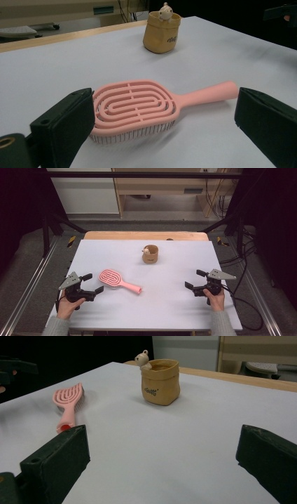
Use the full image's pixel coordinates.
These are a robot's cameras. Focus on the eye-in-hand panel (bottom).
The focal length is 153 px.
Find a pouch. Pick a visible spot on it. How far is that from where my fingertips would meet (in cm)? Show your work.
Where the fingertips would meet: at (160, 428), depth: about 11.2 cm
Pouch: at (160, 380), depth: about 28.9 cm
Ahead = object depth - fingertip depth = 28.9 - 11.2 = 17.7 cm
Right of the fingertips: about 1.5 cm
Down from the fingertips: about -8.0 cm
Total distance = sqrt(ahead^2 + right^2 + down^2) = sqrt(17.7^2 + 1.5^2 + (-8.0)^2) = 19.5 cm
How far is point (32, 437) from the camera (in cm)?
30.7
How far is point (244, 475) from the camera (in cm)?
17.4
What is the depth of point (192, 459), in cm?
20.4
